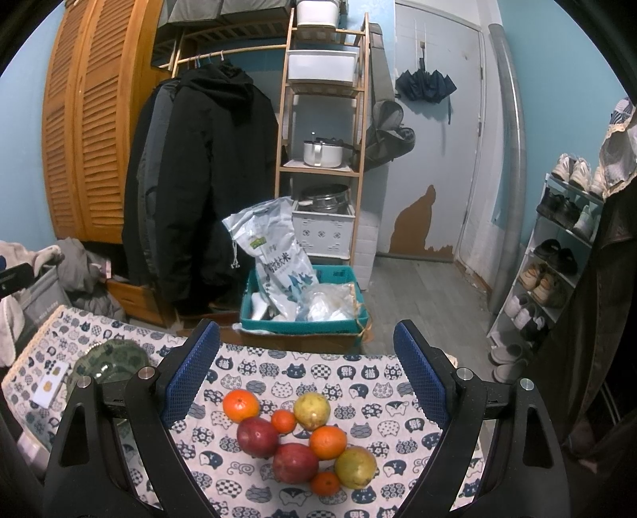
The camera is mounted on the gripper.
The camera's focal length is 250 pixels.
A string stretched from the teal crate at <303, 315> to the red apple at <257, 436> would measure 0.405 m.
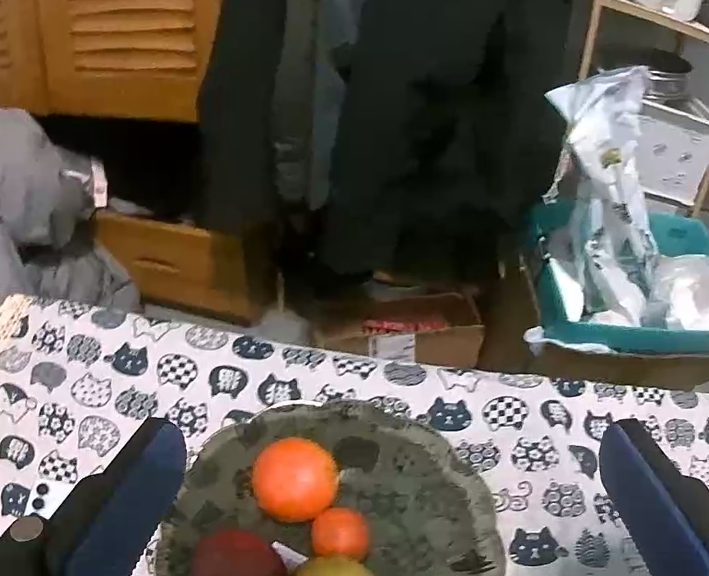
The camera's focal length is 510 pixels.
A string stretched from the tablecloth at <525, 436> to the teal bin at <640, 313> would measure 0.335 m.
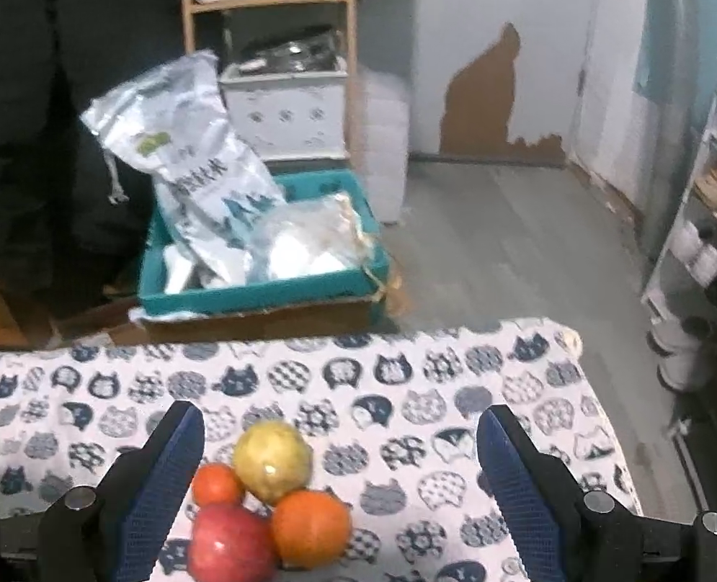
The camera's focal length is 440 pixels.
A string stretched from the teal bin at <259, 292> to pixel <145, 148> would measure 0.251 m.
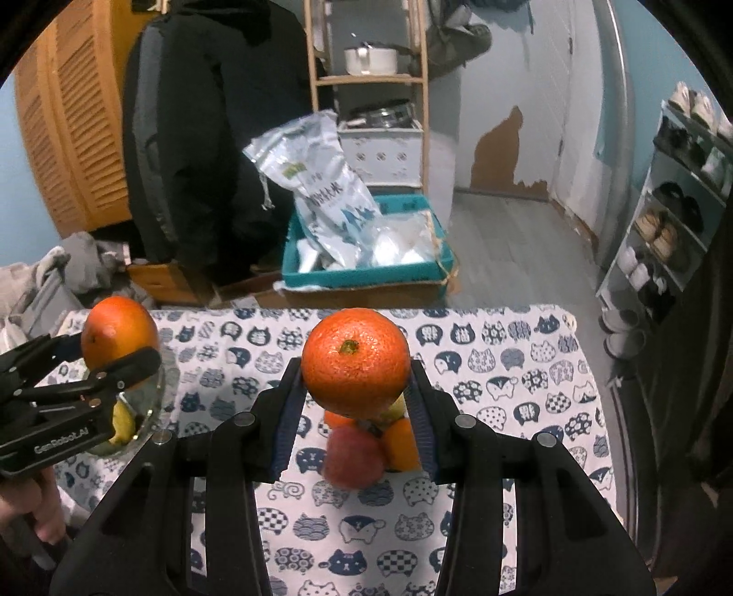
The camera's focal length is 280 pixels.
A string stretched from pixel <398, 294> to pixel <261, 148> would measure 0.410 m.
